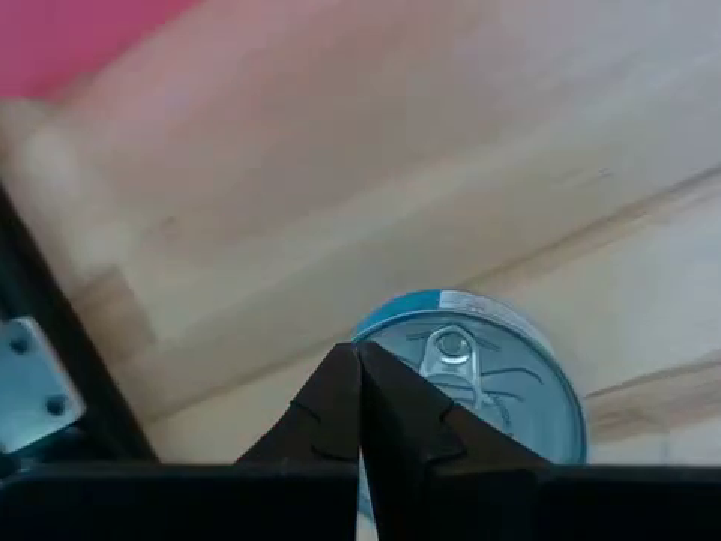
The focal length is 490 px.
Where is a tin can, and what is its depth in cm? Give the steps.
Pixel: (451, 331)
Edge pixels: (392, 299), (583, 417)
Size in pixels = √((583 - 392)² + (417 - 299)²) = 225 px
Actual size ≈ 7.1 cm
Distance = focal length × actual size / size in pixels = 490 × 7.1 / 225 = 15.5 cm
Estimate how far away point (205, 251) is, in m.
0.203
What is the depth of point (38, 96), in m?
0.204
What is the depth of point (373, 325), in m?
0.161
